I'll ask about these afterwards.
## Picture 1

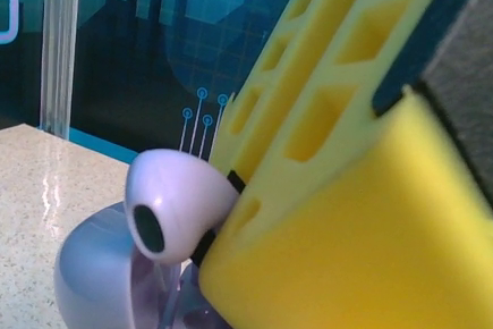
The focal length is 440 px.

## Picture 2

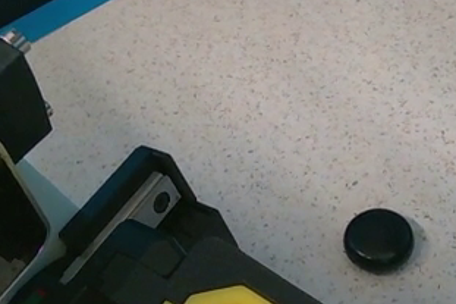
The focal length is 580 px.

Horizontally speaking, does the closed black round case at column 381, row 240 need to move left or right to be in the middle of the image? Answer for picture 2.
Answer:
left
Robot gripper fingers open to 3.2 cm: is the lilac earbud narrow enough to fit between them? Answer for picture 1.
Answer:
yes
